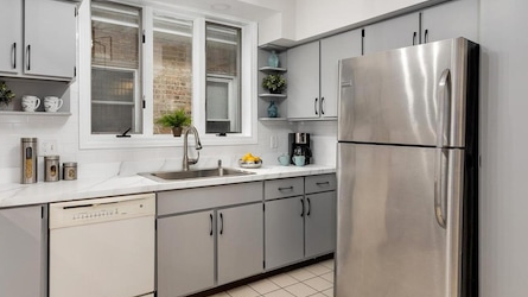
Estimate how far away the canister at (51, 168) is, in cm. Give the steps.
Endpoints: (51, 155), (51, 182)
True span ≈ 19.2 cm
Span in the image = 182 - 155 = 27 px
Focal length ≈ 350 px
Distance = focal length · true span / span in the image = 350 · 19.2 / 27 = 248.9 cm
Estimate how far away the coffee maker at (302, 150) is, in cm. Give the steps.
Endpoints: (301, 132), (301, 165)
True span ≈ 36.7 cm
Span in the image = 165 - 132 = 33 px
Distance = focal length · true span / span in the image = 350 · 36.7 / 33 = 389.2 cm
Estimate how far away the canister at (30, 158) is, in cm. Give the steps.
Endpoints: (29, 137), (29, 184)
True span ≈ 32.1 cm
Span in the image = 184 - 137 = 47 px
Distance = focal length · true span / span in the image = 350 · 32.1 / 47 = 239.0 cm
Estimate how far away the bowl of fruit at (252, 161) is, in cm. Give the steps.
Endpoints: (238, 160), (262, 160)
True span ≈ 23.6 cm
Span in the image = 262 - 238 = 24 px
Distance = focal length · true span / span in the image = 350 · 23.6 / 24 = 344.2 cm
